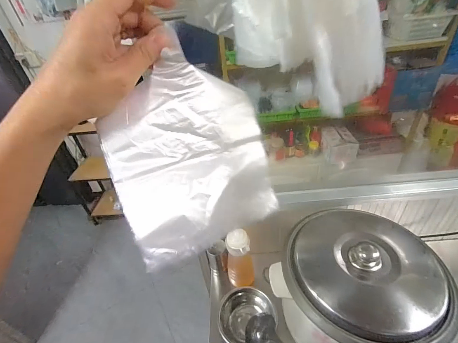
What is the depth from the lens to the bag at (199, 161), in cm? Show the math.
Opposite edges: (167, 23), (249, 223)
Real size parallel to the image plane ~ 20.8 cm
Size in pixels = sqrt((249 - 167)**2 + (223 - 23)**2) = 216 px
Focal length ~ 250 px
Distance from the camera = focal length * real size / size in pixels = 250 * 20.8 / 216 = 24.1 cm
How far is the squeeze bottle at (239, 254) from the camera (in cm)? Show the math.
Opposite edges: (234, 229), (243, 286)
Real size parallel to the image plane ~ 16.9 cm
Size in pixels = sqrt((243 - 234)**2 + (286 - 229)**2) = 58 px
Distance from the camera = focal length * real size / size in pixels = 250 * 16.9 / 58 = 72.8 cm
